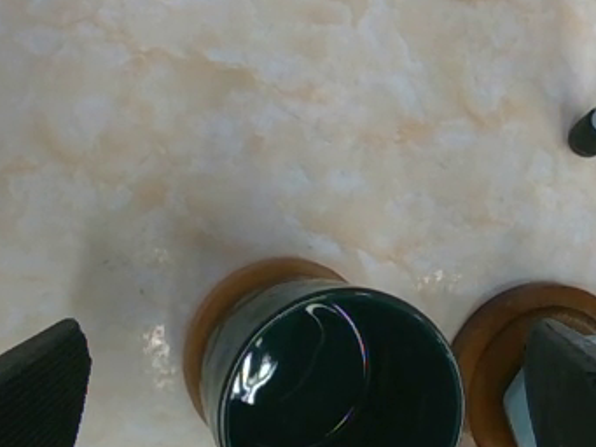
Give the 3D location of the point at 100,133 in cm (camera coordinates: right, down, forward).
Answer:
(-8.4, -3.8, 32.2)

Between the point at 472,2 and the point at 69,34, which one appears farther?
the point at 472,2

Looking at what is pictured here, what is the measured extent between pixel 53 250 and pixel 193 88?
92 millimetres

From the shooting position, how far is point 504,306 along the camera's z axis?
0.36 m

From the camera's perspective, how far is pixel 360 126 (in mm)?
352

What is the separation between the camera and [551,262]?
14.99 inches

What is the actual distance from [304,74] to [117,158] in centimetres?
9.2

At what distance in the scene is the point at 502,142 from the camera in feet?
1.22

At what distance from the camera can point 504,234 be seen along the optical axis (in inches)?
14.71

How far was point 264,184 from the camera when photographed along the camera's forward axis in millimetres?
341

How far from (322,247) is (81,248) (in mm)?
107

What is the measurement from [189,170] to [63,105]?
0.06 metres

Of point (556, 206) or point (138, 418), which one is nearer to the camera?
point (138, 418)

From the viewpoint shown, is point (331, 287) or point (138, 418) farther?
point (138, 418)

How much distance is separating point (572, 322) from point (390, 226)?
0.345ft

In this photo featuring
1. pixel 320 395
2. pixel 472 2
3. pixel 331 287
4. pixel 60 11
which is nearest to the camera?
pixel 331 287

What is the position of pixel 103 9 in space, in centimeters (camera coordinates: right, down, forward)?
(-8.2, -9.0, 32.1)

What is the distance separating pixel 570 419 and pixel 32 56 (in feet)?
0.88

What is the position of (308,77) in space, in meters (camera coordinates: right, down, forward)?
(0.005, -0.066, 0.345)

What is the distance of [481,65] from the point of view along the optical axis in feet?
1.21

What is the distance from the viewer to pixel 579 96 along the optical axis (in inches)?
15.04

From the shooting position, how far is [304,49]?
1.130 feet

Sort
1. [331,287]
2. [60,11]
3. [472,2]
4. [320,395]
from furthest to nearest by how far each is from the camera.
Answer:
[472,2] > [320,395] > [60,11] > [331,287]
